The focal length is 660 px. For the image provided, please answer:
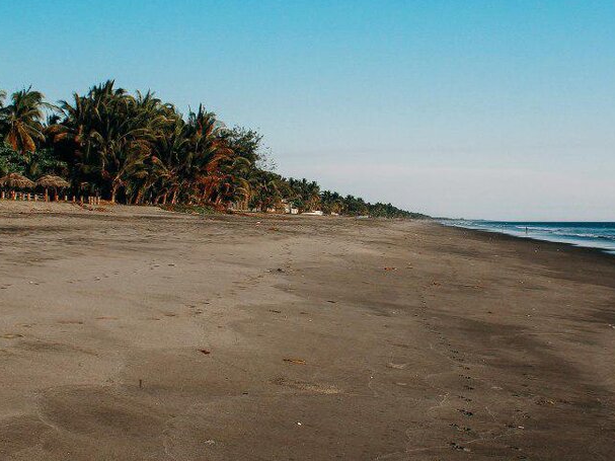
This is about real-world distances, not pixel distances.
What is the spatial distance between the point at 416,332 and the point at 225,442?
4482 mm

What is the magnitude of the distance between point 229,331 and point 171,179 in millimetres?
54422

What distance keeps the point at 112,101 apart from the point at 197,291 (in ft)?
164

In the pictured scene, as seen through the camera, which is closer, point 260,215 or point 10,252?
point 10,252

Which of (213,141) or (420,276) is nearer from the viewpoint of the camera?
(420,276)

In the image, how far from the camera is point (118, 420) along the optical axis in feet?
13.1

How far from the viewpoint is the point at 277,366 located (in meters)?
5.73

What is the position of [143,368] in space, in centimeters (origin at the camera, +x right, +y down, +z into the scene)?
(-125, 105, 512)

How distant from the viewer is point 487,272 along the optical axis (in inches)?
729

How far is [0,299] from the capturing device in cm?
692

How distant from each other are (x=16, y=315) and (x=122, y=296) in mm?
1821

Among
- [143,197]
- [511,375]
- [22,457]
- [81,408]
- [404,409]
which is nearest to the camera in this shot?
[22,457]

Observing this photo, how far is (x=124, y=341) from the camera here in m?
5.83

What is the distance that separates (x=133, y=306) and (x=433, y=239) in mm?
36335

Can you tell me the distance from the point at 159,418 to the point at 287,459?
0.90 metres

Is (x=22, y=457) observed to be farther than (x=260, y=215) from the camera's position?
No

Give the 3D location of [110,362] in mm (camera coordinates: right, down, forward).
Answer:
(-1500, 1004, 5148)

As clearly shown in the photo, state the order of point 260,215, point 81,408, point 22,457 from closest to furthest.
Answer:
point 22,457 < point 81,408 < point 260,215

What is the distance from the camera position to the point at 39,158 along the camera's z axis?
179 ft

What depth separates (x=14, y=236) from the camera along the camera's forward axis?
15.7m

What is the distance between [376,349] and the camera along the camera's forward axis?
22.5ft

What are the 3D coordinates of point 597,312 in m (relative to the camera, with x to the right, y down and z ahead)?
(5.12, 1.44, 11.52)

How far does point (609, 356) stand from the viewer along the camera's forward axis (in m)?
7.63
